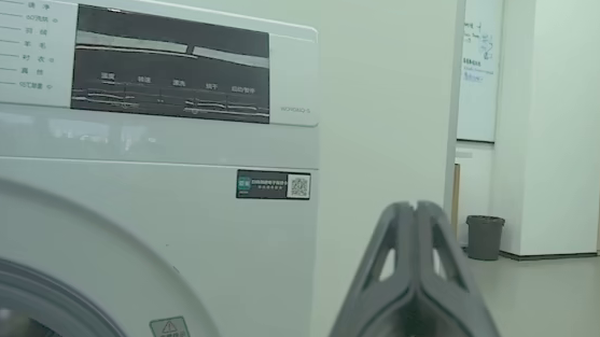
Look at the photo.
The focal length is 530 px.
* **the surface at (529, 243) depth value:** 3.4 m.
* **the surface at (514, 93) range from camera:** 3.5 m.
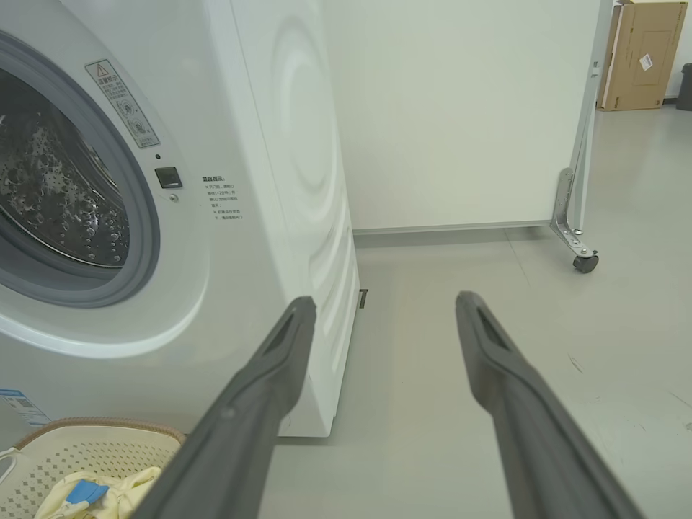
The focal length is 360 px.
* **the surface at (447, 114) depth value:** 0.9 m.
* **the surface at (659, 241) range from camera:** 0.9 m.
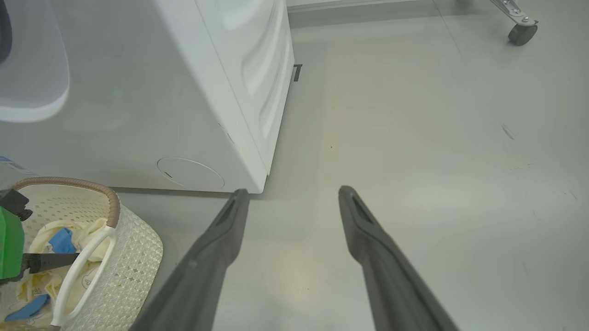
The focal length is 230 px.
* **the surface at (393, 15) depth value:** 0.7 m.
* **the surface at (278, 28) range from camera:** 0.5 m.
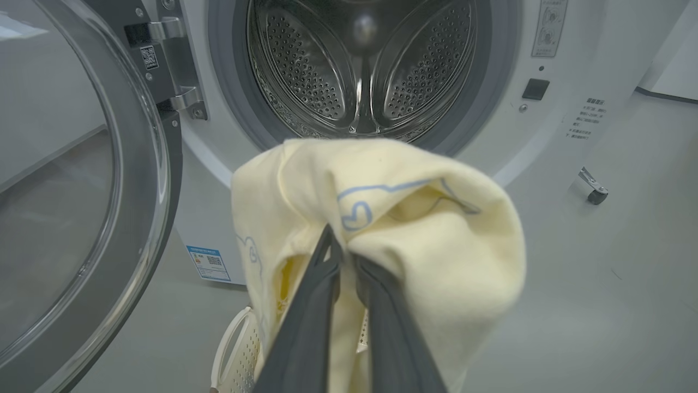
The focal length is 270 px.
* **the surface at (535, 344) depth value:** 0.5 m.
* **the surface at (559, 84) range from camera:** 0.3 m.
